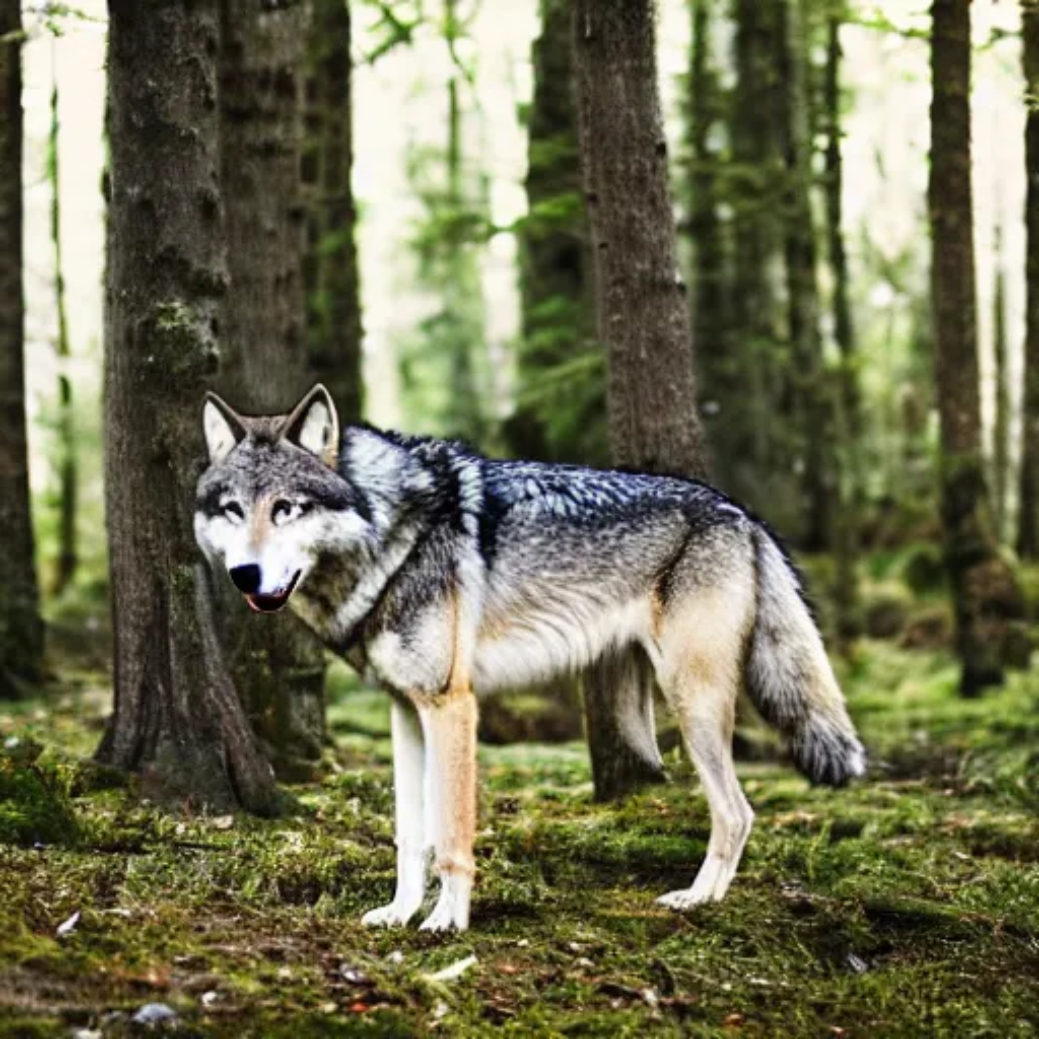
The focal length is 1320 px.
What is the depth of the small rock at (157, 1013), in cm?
429.3
